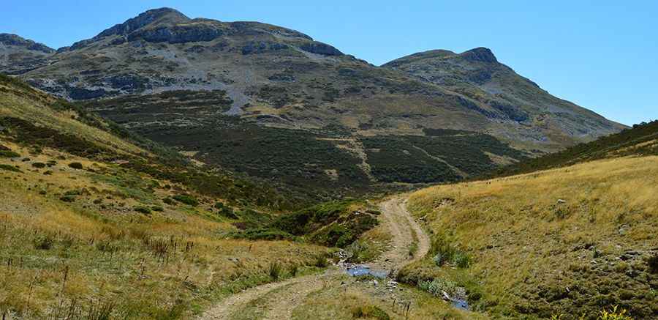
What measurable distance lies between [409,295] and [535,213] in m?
11.7

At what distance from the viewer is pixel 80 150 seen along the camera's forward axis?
54656 millimetres

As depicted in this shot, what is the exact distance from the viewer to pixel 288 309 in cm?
1495

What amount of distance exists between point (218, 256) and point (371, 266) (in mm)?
8838

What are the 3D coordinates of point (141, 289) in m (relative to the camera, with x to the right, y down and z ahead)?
(-6.45, 4.45, 13.87)

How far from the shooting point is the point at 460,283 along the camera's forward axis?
60.7 feet

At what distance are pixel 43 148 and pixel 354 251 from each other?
4397 centimetres

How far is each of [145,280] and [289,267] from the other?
8.05 meters

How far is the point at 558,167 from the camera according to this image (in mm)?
50875

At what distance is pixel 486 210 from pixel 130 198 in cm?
2967

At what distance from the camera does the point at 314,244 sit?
3056 cm

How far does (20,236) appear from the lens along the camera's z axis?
54.5 ft

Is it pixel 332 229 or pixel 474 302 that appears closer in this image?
pixel 474 302

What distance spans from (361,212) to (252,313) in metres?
22.1

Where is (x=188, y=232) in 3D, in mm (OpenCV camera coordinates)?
(-9874, 5104, 28422)

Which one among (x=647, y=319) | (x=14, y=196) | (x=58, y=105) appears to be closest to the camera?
(x=647, y=319)

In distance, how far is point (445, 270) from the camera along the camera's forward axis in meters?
20.2

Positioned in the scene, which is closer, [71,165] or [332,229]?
[332,229]

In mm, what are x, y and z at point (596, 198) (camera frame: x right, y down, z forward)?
(15364, 2180, 23109)

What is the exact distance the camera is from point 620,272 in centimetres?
1516

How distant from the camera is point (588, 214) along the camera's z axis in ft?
70.1

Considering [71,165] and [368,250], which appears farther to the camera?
[71,165]

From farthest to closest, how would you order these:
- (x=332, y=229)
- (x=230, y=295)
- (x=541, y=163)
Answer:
(x=541, y=163), (x=332, y=229), (x=230, y=295)
